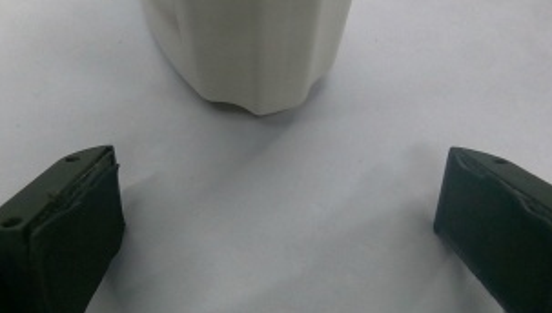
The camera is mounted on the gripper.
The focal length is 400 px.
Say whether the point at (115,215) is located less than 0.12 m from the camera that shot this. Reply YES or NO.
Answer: YES
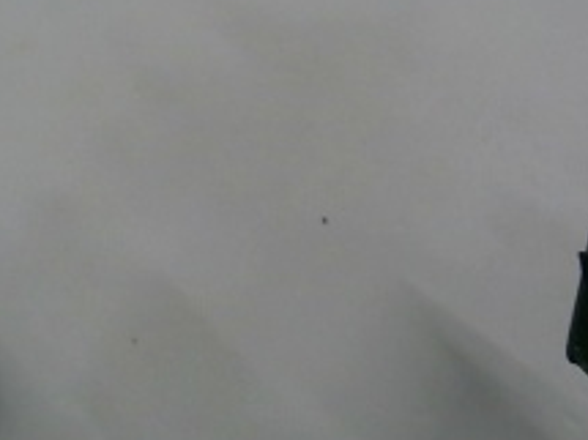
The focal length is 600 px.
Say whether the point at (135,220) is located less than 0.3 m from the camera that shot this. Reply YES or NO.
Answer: YES
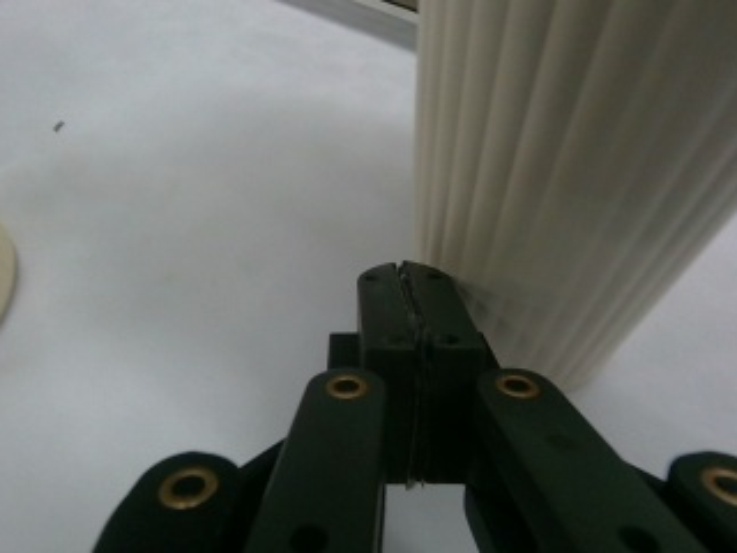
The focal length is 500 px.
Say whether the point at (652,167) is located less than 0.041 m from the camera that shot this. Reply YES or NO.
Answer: NO
